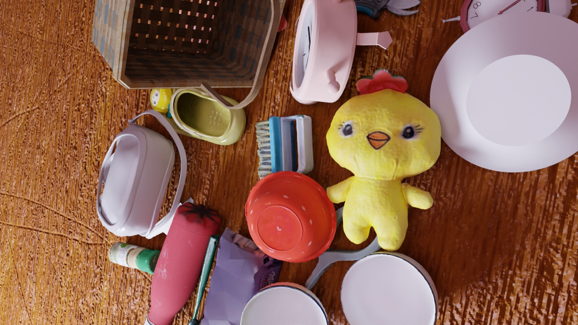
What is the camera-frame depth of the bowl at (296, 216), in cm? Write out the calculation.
Edges: (245, 214), (336, 214)
True size across the view ≈ 11.9 cm
Size in pixels = 336 - 245 = 91 px
Focal length ≈ 410 px
Distance = focal length · true size / size in pixels = 410 · 11.9 / 91 = 53.6 cm
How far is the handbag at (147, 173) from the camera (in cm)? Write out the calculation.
Edges: (155, 110), (123, 236)
True size across the view ≈ 22.6 cm
Size in pixels = √((155 - 123)² + (236 - 110)²) = 130 px
Distance = focal length · true size / size in pixels = 410 · 22.6 / 130 = 71.3 cm
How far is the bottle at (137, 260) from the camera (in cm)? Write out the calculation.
Edges: (109, 248), (156, 262)
True size across the view ≈ 8.8 cm
Size in pixels = √((156 - 109)² + (262 - 248)²) = 49 px
Distance = focal length · true size / size in pixels = 410 · 8.8 / 49 = 73.6 cm
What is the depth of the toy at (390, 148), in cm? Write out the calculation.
Edges: (384, 68), (359, 243)
True size across the view ≈ 21.3 cm
Size in pixels = √((384 - 359)² + (243 - 68)²) = 177 px
Distance = focal length · true size / size in pixels = 410 · 21.3 / 177 = 49.3 cm
